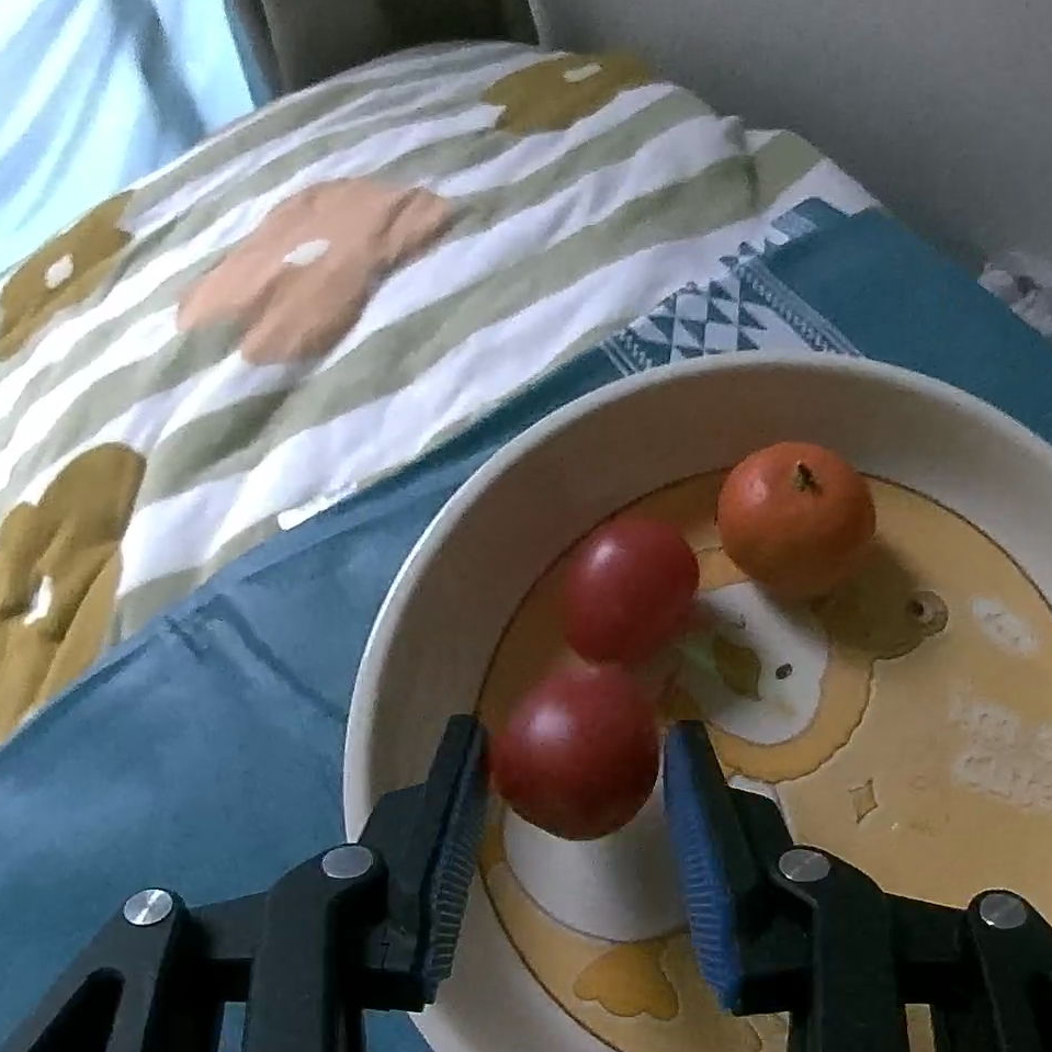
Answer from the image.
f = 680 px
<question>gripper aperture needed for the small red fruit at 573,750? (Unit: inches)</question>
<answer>1.2 inches</answer>
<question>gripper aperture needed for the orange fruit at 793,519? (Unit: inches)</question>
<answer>1.5 inches</answer>
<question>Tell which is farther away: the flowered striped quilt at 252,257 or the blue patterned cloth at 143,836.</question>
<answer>the flowered striped quilt</answer>
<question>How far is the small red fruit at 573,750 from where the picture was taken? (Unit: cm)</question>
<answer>10.2 centimeters</answer>
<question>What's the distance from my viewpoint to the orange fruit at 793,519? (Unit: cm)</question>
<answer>14.6 centimeters</answer>
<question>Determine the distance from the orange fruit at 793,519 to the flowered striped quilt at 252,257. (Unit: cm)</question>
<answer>66.1 centimeters</answer>
